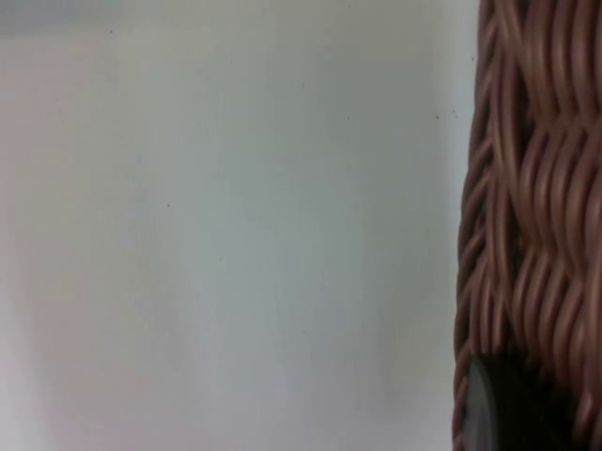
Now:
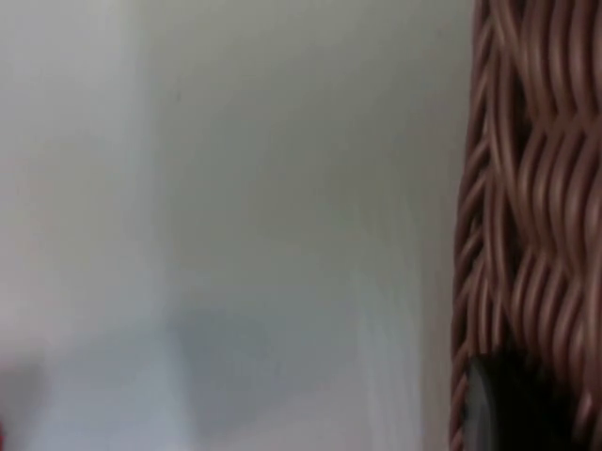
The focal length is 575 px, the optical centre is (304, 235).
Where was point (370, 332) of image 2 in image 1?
out of view
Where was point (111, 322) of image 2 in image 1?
out of view
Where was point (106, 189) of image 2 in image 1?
out of view
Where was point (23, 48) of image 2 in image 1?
out of view
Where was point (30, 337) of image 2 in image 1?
out of view
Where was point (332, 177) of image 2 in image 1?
out of view
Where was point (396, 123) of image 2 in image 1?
out of view
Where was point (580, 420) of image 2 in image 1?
on the gripper
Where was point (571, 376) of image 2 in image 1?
on the gripper
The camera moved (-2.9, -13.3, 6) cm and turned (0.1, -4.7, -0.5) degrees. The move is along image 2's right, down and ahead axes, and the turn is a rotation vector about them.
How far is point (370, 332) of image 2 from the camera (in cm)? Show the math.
In image 1: out of view, so can't triangulate
Depth ~ 17.8 cm
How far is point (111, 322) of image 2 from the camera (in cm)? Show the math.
In image 1: out of view, so can't triangulate
Depth ~ 14.9 cm
